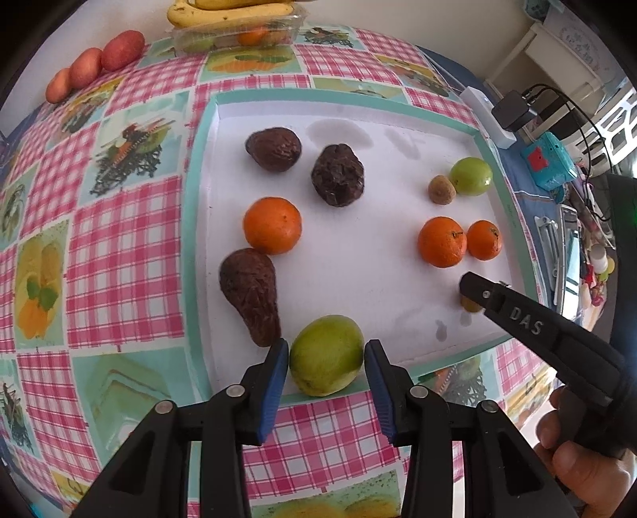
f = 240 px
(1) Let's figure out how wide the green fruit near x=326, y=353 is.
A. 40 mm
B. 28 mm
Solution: A
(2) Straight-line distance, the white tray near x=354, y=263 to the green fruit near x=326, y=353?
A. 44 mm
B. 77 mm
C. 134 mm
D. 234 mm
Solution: B
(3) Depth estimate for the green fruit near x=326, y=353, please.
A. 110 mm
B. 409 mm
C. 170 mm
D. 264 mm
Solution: A
